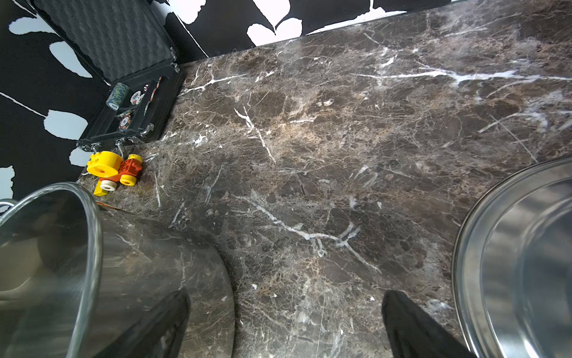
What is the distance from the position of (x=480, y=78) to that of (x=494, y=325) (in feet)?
0.858

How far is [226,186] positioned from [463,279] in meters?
0.315

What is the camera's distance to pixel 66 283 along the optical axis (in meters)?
0.244

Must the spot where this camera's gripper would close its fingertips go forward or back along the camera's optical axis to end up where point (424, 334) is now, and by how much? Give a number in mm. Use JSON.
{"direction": "back", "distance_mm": 29}

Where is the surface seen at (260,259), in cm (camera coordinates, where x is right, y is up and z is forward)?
(-3.0, -9.4, 26.7)

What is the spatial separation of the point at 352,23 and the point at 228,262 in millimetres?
478

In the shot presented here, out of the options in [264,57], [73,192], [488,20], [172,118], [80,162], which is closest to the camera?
[73,192]

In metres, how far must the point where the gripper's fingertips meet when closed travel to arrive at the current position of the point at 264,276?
0.173

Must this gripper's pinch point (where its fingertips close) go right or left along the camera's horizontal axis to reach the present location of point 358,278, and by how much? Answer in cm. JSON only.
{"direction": "right", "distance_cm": 8.2}

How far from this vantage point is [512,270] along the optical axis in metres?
0.174

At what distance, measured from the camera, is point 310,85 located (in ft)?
1.173

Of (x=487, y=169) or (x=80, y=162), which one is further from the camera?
(x=80, y=162)

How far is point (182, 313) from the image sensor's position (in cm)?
9.0

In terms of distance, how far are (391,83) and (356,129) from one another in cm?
8.8

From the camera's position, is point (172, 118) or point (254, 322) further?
point (172, 118)

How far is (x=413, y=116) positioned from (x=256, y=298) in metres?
0.300

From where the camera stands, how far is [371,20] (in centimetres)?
38.9

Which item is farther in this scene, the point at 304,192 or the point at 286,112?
the point at 286,112

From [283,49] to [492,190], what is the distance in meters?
0.412

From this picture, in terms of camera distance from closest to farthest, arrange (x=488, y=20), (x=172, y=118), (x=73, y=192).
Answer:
(x=73, y=192) → (x=488, y=20) → (x=172, y=118)

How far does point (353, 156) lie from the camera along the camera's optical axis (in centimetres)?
27.6

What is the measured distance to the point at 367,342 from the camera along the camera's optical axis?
0.195 meters

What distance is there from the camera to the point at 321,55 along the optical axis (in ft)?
1.238

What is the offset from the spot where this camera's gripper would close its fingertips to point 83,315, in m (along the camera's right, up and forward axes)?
(-0.124, -0.025, 0.028)

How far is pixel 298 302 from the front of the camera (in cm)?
23.1

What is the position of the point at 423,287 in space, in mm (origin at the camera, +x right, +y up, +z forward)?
(138, -94, 196)

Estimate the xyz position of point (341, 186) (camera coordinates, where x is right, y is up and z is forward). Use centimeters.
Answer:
(7.8, -0.4, 26.5)
